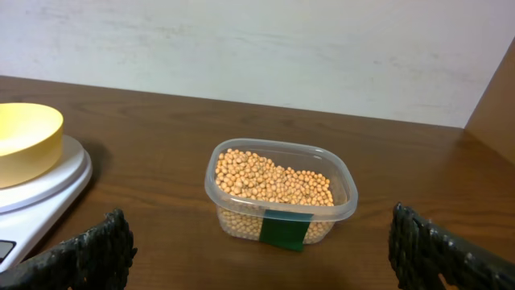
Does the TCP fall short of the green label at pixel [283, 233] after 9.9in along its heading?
Nope
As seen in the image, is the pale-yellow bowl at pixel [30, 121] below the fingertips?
Nope
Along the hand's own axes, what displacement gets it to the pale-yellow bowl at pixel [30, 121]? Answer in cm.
27.4cm to the left; 3.5cm down; 22.3cm forward
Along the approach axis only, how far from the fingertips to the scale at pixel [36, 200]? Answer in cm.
14.6cm
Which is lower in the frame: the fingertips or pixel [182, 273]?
Pixel [182, 273]
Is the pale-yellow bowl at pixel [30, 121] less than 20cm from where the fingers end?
Nope
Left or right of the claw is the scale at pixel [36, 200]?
Left
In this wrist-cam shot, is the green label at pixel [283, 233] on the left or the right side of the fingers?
Right
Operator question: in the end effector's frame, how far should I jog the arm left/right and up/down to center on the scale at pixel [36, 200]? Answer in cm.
22.7cm to the left; 9.4cm down
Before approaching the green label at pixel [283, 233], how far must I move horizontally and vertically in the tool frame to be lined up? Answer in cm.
2.9cm to the right; 12.4cm down
